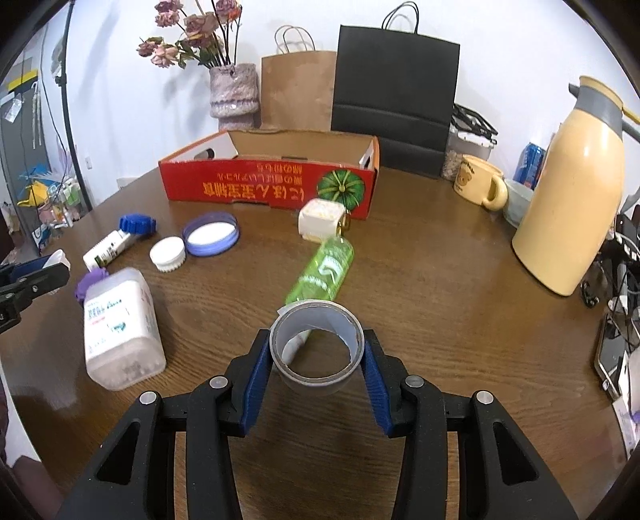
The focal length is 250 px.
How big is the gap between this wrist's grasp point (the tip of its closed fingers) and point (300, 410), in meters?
0.055

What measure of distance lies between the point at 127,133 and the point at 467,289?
1.303m

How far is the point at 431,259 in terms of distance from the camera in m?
0.258

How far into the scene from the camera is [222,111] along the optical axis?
489 mm

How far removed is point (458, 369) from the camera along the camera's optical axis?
0.159m

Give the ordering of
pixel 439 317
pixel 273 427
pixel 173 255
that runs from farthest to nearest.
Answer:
pixel 173 255 → pixel 439 317 → pixel 273 427

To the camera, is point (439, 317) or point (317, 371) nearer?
point (317, 371)

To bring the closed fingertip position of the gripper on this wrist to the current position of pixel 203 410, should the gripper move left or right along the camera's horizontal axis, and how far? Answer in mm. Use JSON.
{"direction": "left", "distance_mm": 35}

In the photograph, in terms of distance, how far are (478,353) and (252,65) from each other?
0.712m

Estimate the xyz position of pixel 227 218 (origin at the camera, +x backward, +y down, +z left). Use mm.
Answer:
(-283, -64, 110)

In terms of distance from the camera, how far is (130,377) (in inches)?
5.14

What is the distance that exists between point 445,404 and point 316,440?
3.67 inches

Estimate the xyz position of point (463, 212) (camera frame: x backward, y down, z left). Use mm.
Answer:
(-360, -101, -252)

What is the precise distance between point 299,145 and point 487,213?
0.398 m

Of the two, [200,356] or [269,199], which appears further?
[269,199]

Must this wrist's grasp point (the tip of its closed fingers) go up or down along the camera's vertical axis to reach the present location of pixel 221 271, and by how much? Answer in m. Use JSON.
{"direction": "up", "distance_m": 0.036}

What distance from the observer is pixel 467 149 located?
1.343 ft

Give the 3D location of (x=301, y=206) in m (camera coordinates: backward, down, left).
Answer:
(-0.313, -0.084, 0.021)

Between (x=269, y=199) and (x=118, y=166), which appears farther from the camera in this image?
(x=118, y=166)

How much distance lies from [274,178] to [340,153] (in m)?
0.231

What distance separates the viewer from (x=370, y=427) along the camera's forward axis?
131 millimetres

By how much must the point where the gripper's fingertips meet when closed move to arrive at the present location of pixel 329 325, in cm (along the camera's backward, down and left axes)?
(0.0, -0.7, -0.6)

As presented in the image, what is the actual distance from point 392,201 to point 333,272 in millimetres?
224

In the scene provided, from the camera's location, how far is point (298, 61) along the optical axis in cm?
42.6

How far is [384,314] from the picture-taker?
19.9 centimetres

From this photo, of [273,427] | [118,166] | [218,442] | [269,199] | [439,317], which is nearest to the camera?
[218,442]

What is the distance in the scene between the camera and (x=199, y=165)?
0.290 meters
